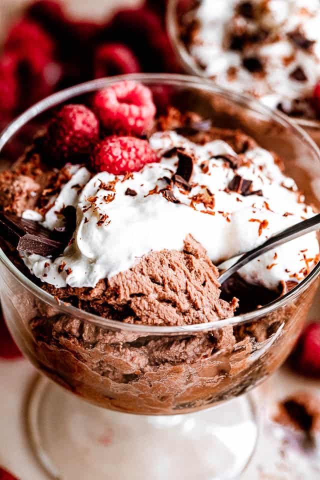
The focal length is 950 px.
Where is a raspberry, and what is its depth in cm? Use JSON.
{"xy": [122, 155], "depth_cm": 31.8}
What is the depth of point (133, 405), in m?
0.306
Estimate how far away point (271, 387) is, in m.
0.390
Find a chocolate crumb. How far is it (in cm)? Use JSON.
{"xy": [185, 165], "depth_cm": 31.7}
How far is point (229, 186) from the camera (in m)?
0.321
